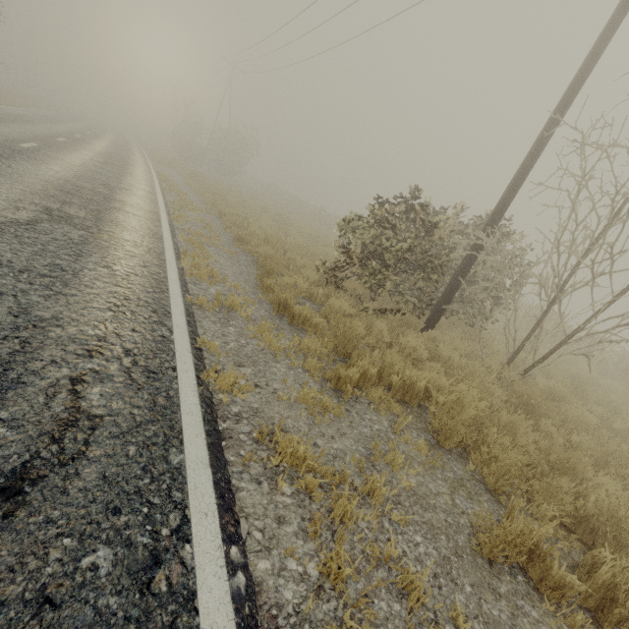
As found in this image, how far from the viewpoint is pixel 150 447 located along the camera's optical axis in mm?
2137

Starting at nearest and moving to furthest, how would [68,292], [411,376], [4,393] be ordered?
[4,393] < [68,292] < [411,376]

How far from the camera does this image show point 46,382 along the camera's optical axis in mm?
2236

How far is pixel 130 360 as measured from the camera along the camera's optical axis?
9.25 feet

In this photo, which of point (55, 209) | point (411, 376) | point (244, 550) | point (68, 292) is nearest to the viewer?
point (244, 550)

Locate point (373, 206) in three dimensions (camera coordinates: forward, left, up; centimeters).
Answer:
(819, -155, 280)

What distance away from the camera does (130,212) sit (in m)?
7.27

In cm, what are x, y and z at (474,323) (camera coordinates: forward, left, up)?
(932, -473, -28)

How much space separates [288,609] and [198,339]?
2.68 metres

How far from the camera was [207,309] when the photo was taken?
4.58 metres

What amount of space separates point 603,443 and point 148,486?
6488mm

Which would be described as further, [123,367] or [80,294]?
[80,294]

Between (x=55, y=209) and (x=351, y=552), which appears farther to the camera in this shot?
(x=55, y=209)

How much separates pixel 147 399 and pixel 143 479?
724 mm

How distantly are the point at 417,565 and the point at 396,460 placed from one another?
35.5 inches

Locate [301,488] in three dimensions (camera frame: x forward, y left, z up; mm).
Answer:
(2514, 106, -1394)

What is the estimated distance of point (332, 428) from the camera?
336 cm

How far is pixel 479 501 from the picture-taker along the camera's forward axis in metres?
3.19

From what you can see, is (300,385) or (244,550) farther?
(300,385)

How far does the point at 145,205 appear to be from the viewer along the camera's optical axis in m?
8.62

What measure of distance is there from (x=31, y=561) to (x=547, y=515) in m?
4.25

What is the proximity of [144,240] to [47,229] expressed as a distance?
157 cm

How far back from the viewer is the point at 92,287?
12.0 ft
